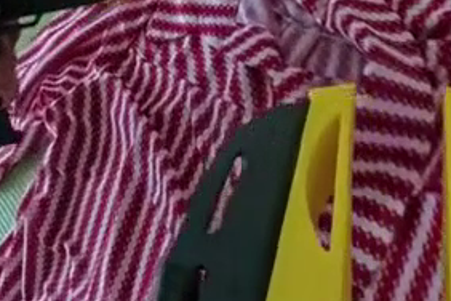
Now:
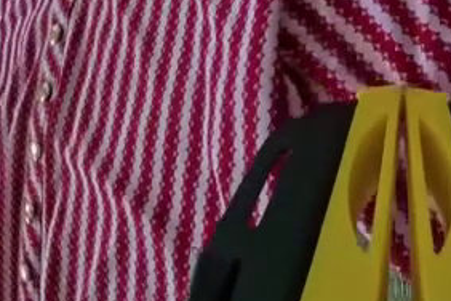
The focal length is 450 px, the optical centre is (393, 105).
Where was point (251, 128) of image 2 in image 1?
out of view
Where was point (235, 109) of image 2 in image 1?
out of view
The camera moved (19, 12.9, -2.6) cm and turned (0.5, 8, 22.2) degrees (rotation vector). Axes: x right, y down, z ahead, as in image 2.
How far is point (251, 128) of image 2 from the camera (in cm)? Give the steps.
Same point in image 1: out of view, so can't triangulate
Depth ~ 22.4 cm
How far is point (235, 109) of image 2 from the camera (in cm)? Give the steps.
Same point in image 1: out of view, so can't triangulate
Depth ~ 23.2 cm
